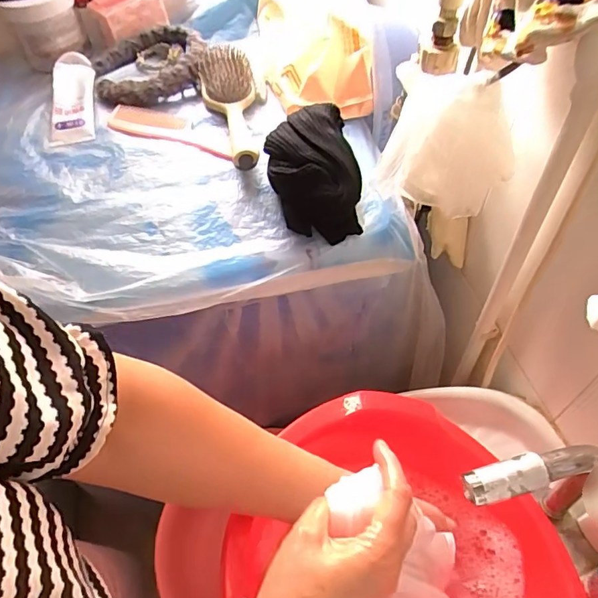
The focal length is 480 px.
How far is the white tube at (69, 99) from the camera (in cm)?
64.9
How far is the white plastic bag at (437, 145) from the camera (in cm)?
46.8
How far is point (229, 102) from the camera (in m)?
0.603
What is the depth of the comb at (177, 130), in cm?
62.2
